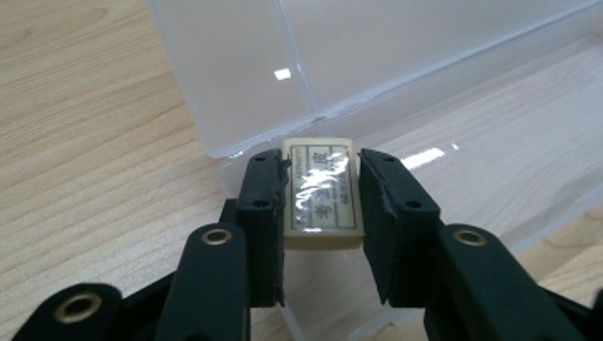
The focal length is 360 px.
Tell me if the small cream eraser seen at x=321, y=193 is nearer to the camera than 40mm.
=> No
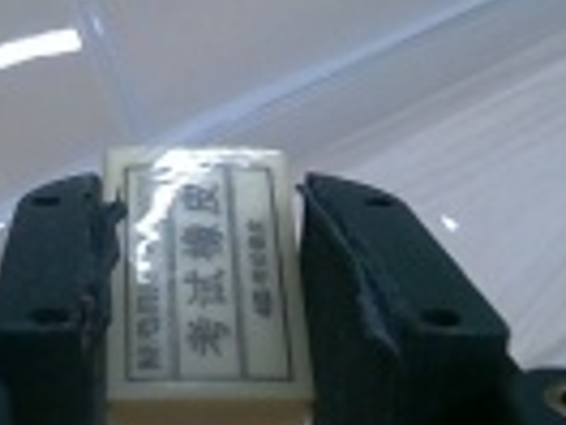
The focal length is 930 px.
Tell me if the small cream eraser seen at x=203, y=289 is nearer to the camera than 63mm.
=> No
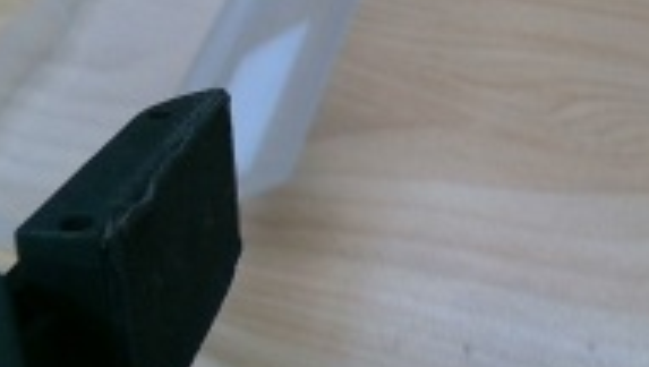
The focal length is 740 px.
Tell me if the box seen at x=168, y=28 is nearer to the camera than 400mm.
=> Yes
